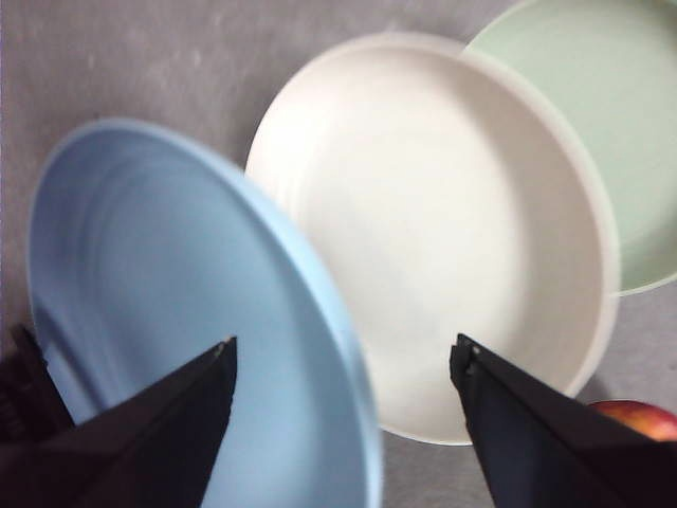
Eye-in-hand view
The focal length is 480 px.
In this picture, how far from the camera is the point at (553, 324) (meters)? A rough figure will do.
0.21 meters.
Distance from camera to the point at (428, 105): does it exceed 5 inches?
Yes.
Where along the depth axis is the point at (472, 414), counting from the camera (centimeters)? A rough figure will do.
12 centimeters.
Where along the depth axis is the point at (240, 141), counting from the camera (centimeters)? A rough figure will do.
37 centimeters.
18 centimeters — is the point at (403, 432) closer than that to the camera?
No.
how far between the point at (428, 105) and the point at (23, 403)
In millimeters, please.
257 millimeters.
